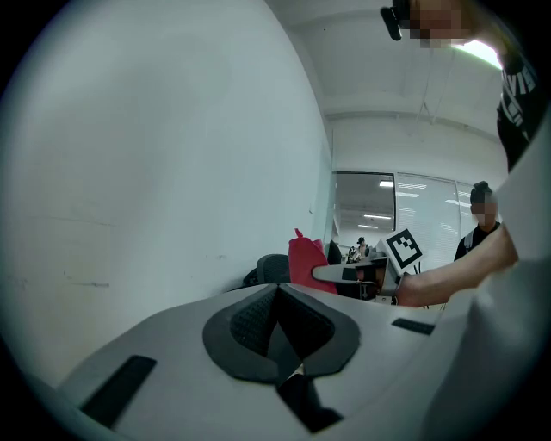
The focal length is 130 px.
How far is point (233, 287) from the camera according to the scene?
372 millimetres

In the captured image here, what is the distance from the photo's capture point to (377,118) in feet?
5.56

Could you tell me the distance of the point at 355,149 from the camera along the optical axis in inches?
71.86

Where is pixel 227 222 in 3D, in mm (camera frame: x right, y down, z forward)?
(-135, 7, 348)

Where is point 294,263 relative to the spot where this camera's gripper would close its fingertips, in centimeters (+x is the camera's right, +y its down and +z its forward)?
(2.9, 3.5, 14.1)

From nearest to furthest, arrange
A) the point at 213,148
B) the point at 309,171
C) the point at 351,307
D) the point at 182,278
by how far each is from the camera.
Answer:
the point at 351,307 < the point at 182,278 < the point at 213,148 < the point at 309,171

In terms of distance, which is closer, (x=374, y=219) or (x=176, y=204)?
(x=176, y=204)

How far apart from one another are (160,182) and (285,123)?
2.093ft

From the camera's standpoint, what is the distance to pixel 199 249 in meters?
0.28

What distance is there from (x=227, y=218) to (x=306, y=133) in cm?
90.8

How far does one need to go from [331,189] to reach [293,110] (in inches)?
48.76

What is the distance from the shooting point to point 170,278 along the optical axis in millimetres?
213

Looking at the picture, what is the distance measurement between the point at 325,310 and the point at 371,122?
3.05 meters

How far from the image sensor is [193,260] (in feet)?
0.86

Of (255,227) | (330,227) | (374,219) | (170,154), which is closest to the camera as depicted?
(170,154)

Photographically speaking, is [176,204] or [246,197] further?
[246,197]

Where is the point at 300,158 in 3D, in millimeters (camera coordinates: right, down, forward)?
(150, -392, 766)

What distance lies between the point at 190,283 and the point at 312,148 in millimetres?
1180

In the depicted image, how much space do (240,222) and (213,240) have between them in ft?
0.34

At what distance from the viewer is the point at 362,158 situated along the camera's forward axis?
1.76 metres

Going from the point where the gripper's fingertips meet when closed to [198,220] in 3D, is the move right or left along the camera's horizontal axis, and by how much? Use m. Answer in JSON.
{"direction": "left", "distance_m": 0.187}

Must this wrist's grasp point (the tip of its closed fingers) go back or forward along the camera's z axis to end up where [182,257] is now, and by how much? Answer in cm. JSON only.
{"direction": "forward", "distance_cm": 13.1}

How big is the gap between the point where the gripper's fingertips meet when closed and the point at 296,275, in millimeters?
150

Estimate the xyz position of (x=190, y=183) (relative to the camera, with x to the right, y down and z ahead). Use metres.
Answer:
(-0.187, -0.081, 0.249)

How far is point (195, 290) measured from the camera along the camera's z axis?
0.26 metres

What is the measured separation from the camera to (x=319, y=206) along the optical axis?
1273 mm

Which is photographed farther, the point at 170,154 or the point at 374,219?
the point at 374,219
